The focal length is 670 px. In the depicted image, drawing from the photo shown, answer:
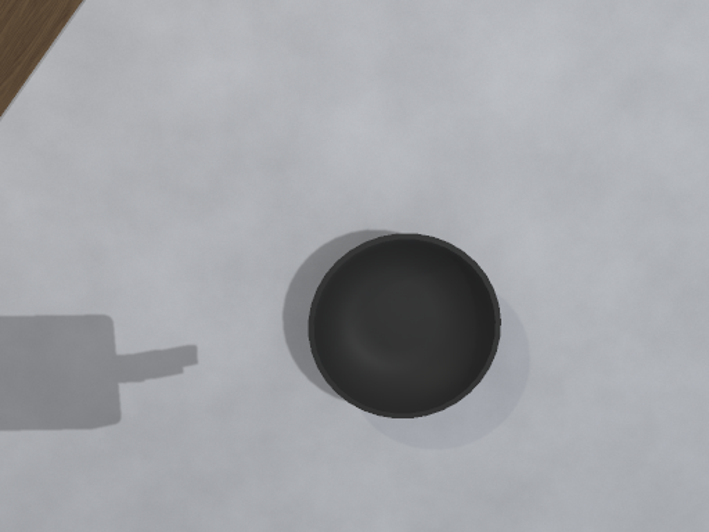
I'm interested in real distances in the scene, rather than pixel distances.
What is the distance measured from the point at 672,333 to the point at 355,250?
19.1cm

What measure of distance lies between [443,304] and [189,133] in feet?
0.544

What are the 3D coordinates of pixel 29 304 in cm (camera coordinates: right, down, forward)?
(-18.0, 2.1, 37.3)

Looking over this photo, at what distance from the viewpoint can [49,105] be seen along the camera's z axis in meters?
0.351

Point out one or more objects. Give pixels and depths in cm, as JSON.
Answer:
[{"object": "bowl", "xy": [405, 326], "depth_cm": 37.5}]

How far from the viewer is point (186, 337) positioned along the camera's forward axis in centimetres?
37.8

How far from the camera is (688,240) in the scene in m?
0.372

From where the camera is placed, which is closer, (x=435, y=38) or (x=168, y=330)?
(x=435, y=38)

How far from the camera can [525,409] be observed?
0.391 metres

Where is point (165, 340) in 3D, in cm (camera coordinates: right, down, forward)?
(-10.7, 4.2, 37.8)

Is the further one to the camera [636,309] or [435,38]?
[636,309]

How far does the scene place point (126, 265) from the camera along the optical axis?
36.9cm

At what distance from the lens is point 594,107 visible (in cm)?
35.6

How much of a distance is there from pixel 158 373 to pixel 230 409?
4.6cm

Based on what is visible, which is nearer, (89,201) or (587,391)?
(89,201)

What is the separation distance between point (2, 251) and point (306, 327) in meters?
0.171

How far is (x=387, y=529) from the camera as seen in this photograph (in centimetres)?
40.6

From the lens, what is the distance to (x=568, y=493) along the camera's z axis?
1.322 ft
